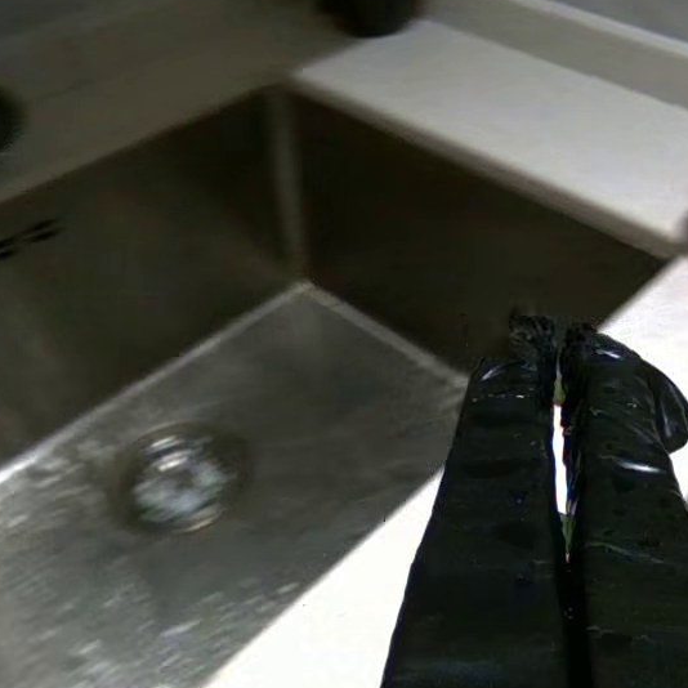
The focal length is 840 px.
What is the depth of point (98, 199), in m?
0.642
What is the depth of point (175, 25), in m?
0.726
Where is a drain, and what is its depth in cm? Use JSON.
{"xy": [184, 461], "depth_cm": 68.6}
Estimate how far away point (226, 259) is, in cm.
76.5
